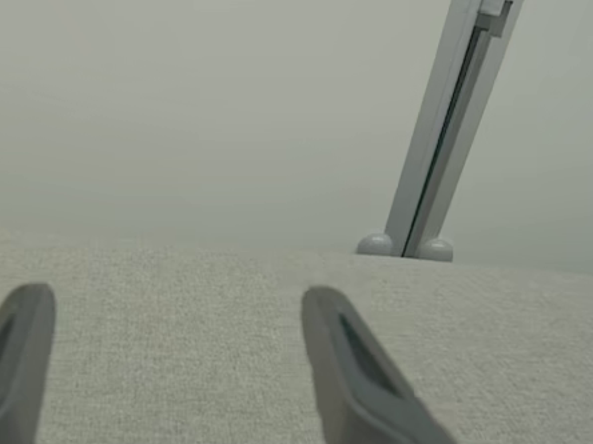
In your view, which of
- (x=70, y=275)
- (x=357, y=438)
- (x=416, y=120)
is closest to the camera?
(x=357, y=438)

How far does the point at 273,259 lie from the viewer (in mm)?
430

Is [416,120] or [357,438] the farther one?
[416,120]

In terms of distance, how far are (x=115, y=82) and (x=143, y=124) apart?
0.052 meters

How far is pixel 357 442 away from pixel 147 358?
0.235 m

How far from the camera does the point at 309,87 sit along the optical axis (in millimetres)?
685

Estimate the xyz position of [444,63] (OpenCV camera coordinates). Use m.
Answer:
(0.145, -0.159, 0.696)

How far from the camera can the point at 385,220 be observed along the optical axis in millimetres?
769

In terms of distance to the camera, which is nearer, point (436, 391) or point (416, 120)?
point (436, 391)

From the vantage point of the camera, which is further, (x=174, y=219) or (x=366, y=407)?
(x=174, y=219)

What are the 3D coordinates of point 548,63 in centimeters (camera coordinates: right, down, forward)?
(25.0, -15.9, 71.1)

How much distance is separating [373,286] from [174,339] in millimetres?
143

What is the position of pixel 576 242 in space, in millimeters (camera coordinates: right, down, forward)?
(322, 25, 815)

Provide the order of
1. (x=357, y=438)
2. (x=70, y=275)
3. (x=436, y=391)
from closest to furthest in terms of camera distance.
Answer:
(x=357, y=438) < (x=436, y=391) < (x=70, y=275)

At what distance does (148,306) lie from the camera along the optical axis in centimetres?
34.4

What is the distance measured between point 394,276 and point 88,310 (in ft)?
0.648

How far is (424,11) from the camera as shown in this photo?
2.193ft

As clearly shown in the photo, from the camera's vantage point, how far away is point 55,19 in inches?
24.35

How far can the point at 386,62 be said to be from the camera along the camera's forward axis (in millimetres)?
685

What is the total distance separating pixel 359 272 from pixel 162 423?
19.9 centimetres

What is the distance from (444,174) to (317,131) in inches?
6.09

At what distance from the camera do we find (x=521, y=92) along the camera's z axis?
722 millimetres

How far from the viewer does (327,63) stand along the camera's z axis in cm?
67.7
